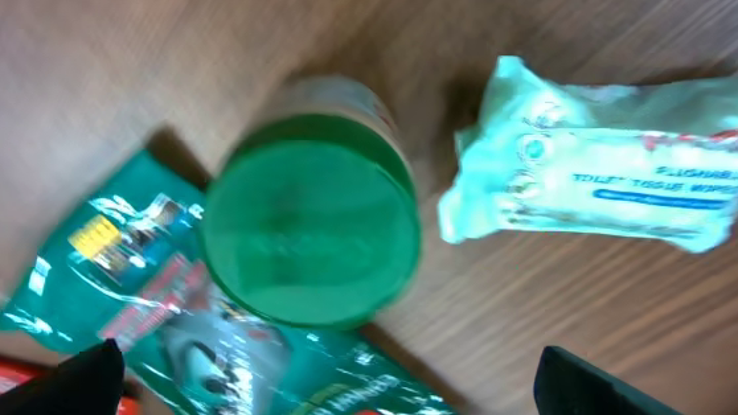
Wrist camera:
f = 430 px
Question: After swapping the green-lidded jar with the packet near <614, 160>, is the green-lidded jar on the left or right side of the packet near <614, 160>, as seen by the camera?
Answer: right

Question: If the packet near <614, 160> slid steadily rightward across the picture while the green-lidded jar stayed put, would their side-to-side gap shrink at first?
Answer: no

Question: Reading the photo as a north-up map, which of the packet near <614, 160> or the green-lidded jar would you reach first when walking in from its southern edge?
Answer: the green-lidded jar

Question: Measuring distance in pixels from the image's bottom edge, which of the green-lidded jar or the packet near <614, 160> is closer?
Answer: the green-lidded jar

